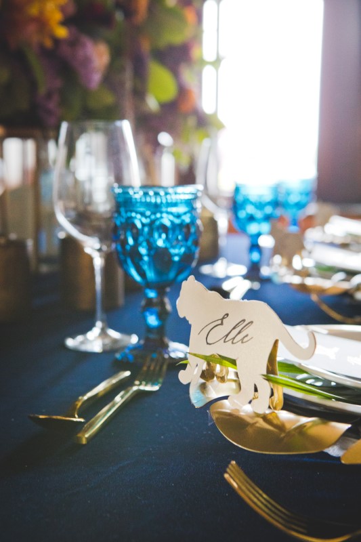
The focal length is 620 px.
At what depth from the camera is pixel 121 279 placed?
98 centimetres

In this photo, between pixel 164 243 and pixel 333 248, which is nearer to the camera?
pixel 164 243

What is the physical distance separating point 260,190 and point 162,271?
1.76ft

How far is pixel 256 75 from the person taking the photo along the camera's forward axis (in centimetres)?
441

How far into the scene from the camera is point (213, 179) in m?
1.40

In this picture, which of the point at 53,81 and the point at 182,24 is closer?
the point at 53,81

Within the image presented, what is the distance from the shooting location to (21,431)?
514 millimetres

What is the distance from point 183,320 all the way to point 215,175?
0.59 m

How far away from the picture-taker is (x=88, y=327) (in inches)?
34.2

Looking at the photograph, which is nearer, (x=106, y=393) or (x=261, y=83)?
(x=106, y=393)

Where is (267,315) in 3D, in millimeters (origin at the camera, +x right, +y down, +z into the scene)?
(59, 30, 423)

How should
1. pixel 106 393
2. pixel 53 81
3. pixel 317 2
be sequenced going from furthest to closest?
pixel 317 2 → pixel 53 81 → pixel 106 393

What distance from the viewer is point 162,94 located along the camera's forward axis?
1438 millimetres

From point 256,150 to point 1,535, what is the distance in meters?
4.38

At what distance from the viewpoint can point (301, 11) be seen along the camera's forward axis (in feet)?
13.4

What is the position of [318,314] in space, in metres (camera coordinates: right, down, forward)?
(0.21, 0.07, 0.95)

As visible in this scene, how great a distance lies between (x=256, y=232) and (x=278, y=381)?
819mm

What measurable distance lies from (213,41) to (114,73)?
3.05m

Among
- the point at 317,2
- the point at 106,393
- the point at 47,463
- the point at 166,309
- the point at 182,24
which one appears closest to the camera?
the point at 47,463

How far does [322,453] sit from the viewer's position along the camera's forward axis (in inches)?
18.2

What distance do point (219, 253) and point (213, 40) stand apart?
2.97m

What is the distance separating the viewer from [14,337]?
2.68ft

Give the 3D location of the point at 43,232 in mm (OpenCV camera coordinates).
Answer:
(-281, -80, 1272)
